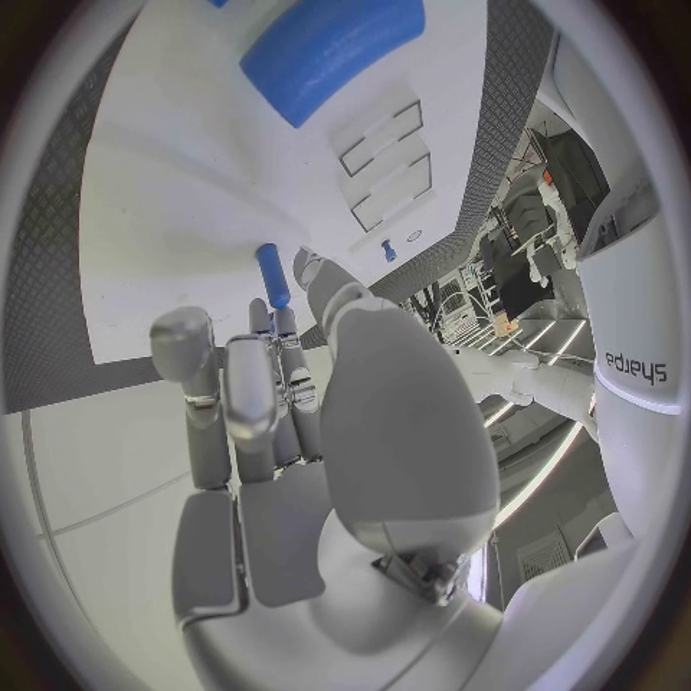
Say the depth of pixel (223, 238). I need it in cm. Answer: 11.5 cm
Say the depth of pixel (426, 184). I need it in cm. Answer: 13.7 cm
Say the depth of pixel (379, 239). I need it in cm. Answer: 21.8 cm
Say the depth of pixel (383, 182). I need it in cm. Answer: 12.7 cm
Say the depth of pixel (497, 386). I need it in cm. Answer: 39.2 cm
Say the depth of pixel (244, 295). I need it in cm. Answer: 19.1 cm
